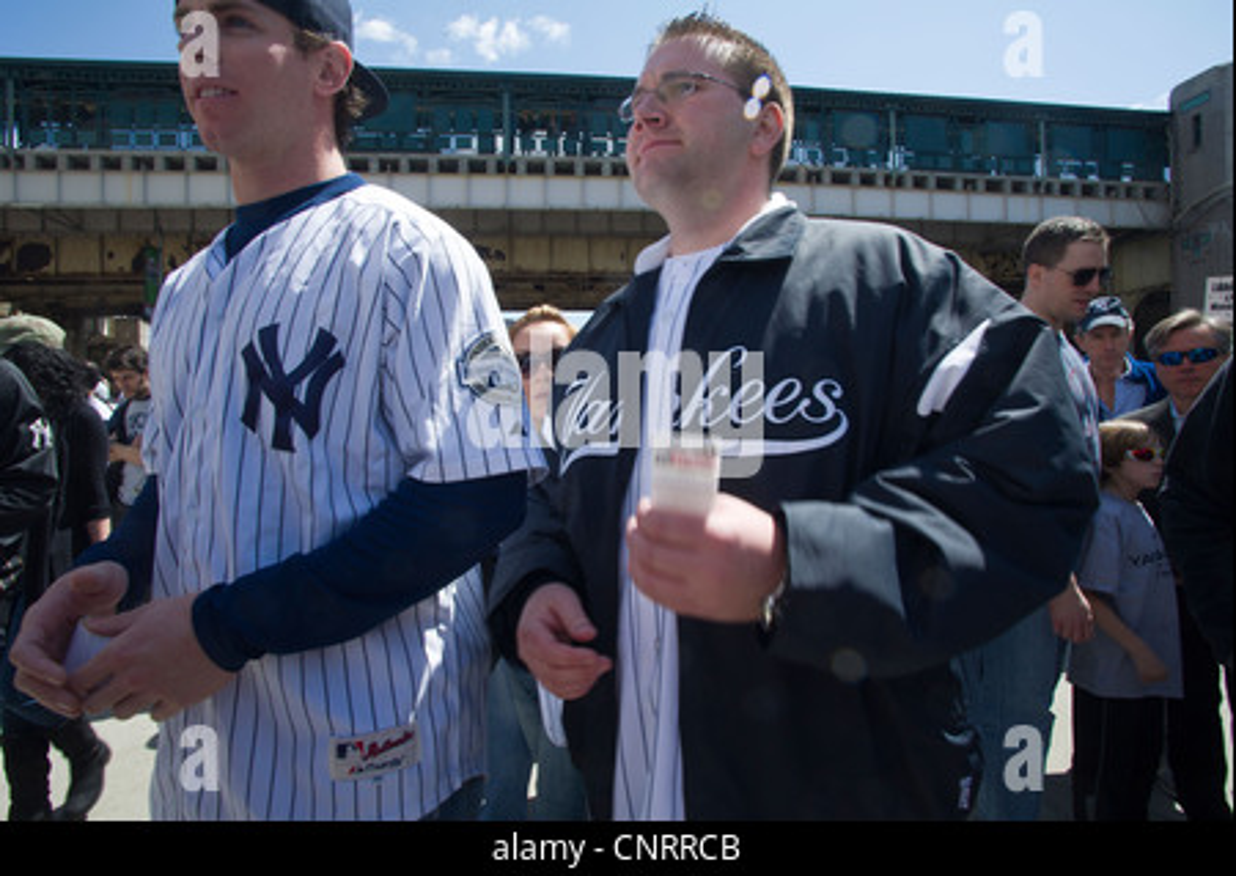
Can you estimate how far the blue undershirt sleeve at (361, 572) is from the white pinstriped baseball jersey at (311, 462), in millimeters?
143 mm
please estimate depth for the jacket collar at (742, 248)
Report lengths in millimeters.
968 mm
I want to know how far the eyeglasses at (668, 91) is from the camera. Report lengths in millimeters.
1085 mm
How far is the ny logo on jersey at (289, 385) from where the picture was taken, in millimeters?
959 mm
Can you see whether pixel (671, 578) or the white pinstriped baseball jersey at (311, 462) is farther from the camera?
The white pinstriped baseball jersey at (311, 462)
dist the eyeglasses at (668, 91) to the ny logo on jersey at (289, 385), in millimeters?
576 mm
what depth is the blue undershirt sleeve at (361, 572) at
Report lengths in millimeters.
893 mm
